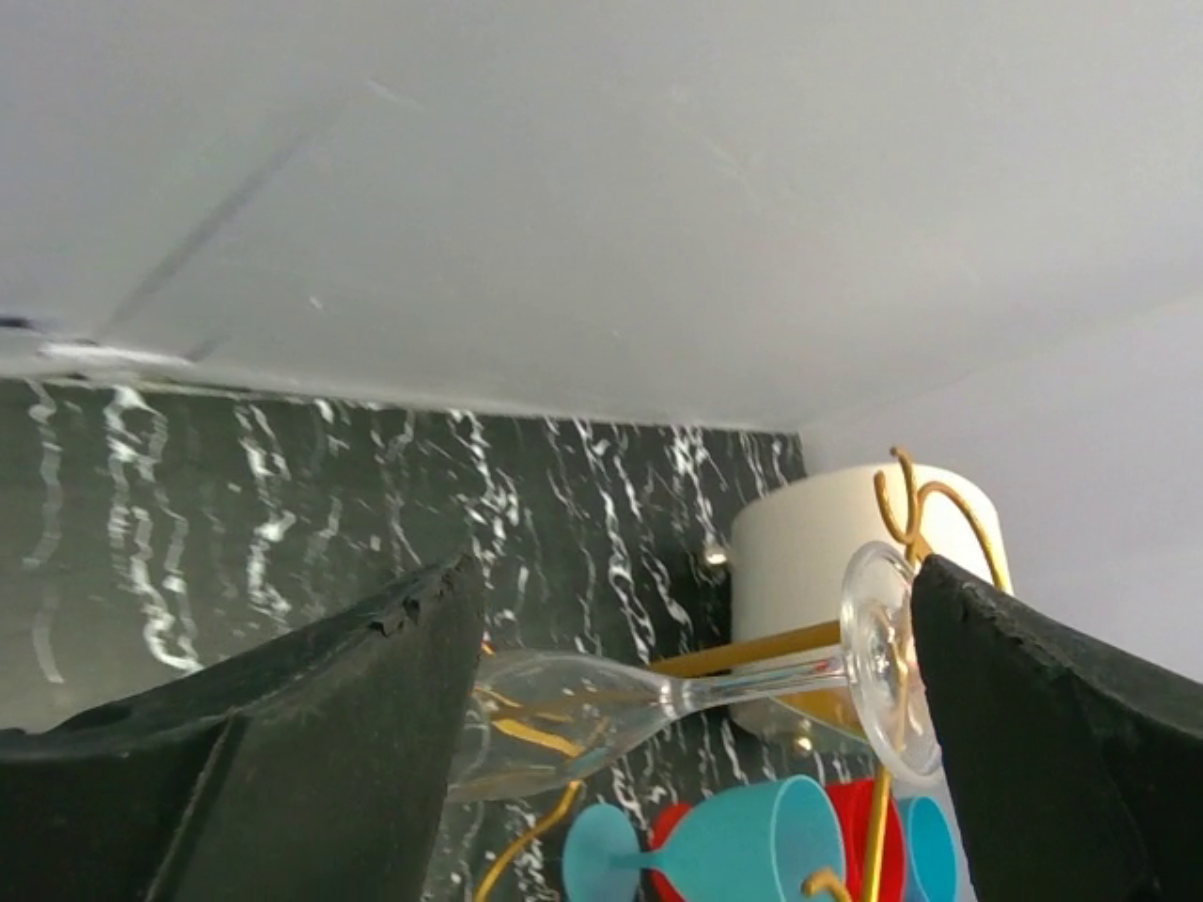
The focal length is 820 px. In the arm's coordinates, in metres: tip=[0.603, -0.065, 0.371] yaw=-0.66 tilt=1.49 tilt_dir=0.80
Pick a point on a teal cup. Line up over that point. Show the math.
Teal cup: pixel (758, 837)
Going straight down, the gripper lands at: (12, 769)
Error right in the picture ≈ 0.311 m
Error up in the picture ≈ -0.006 m
Picture right, in the arm's axes = (cos(yaw), sin(yaw)) = (cos(-0.66), sin(-0.66)) = (0.790, -0.613)
Picture up, in the arm's axes = (-sin(yaw), cos(yaw)) = (0.613, 0.790)
Move = error right * picture right + error up * picture up = 0.311 * (0.790, -0.613) + (-0.006) * (0.613, 0.790) = (0.242, -0.195) m
Goal = tip + move = (0.603, -0.065) + (0.242, -0.195) = (0.845, -0.260) m
Distance to move = sqrt(0.242^2 + (-0.195)^2) = 0.311 m
Lined up already (within 0.02 m)? 0.311 >= 0.02, so no
